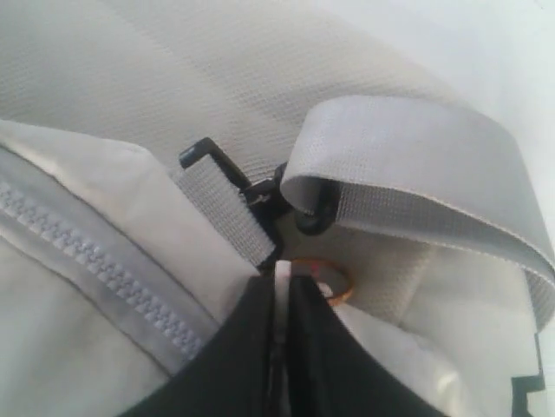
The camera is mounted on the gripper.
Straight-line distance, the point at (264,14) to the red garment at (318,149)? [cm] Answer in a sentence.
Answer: There isn't a red garment in this view.
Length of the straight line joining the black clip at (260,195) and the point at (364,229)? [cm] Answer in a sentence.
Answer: distance from the black clip at (260,195) to the point at (364,229) is roughly 4.0 centimetres
